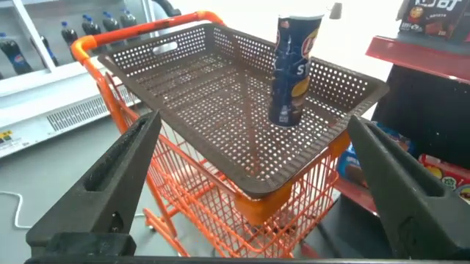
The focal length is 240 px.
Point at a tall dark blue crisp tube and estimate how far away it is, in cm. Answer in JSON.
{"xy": [296, 73], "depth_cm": 38.0}
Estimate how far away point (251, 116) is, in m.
0.490
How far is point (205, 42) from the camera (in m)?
0.726
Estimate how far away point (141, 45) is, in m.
0.606
